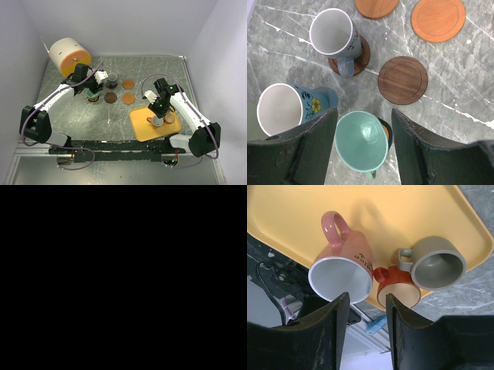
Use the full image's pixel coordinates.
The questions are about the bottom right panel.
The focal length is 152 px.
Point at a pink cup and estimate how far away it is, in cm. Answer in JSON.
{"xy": [344, 271], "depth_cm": 19.2}
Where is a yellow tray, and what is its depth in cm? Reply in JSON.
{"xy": [409, 208], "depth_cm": 19.1}
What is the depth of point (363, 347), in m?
0.474
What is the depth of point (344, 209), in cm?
19.5
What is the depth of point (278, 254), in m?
0.250
